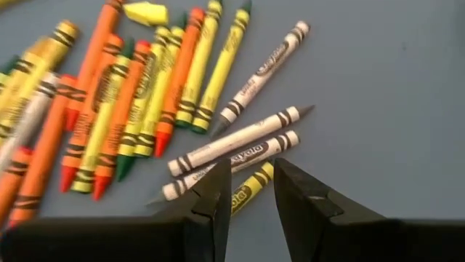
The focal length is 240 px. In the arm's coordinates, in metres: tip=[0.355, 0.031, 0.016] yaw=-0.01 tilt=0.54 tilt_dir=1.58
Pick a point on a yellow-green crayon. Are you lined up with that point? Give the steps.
Yellow-green crayon: pixel (248, 190)
Spot straight below the gripper: (252, 170)
Offset right in the picture: about -0.003 m
Offset up in the picture: about -0.010 m
Picture right, in the arm's axes = (cos(yaw), sin(yaw)) = (cos(-0.01), sin(-0.01)) = (1.000, -0.010)
Picture up, in the arm's axes = (-sin(yaw), cos(yaw)) = (0.010, 1.000)
Move = offset right * picture right + offset up * picture up = -0.003 * (1.000, -0.010) + (-0.010) * (0.010, 1.000) = (-0.003, -0.010) m
Target = tip + move = (0.355, 0.031) + (-0.003, -0.010) = (0.352, 0.021) m
Length of the move = sqrt((-0.003)^2 + (-0.010)^2) = 0.010 m
Lined up (within 0.02 m)? 0.010 < 0.02, so yes
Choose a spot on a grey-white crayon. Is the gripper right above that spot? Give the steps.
Grey-white crayon: pixel (237, 104)
Spot straight below the gripper: (252, 170)
Offset right in the picture: about -0.008 m
Offset up in the picture: about 0.037 m
Picture right, in the arm's axes = (cos(yaw), sin(yaw)) = (cos(-0.01), sin(-0.01)) = (1.000, -0.010)
Picture up, in the arm's axes = (-sin(yaw), cos(yaw)) = (0.010, 1.000)
Move = offset right * picture right + offset up * picture up = -0.008 * (1.000, -0.010) + 0.037 * (0.010, 1.000) = (-0.008, 0.037) m
Target = tip + move = (0.355, 0.031) + (-0.008, 0.037) = (0.347, 0.068) m
Length of the move = sqrt((-0.008)^2 + 0.037^2) = 0.038 m
Lined up (within 0.02 m)? 0.038 >= 0.02, so no
